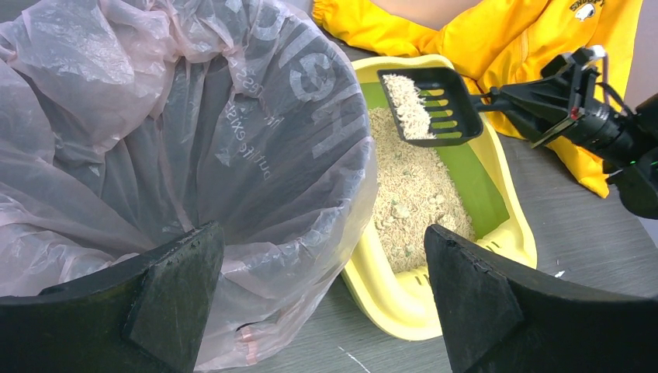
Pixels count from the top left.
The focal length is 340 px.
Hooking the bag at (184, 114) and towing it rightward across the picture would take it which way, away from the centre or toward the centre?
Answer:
toward the centre
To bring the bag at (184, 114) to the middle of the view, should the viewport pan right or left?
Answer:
left
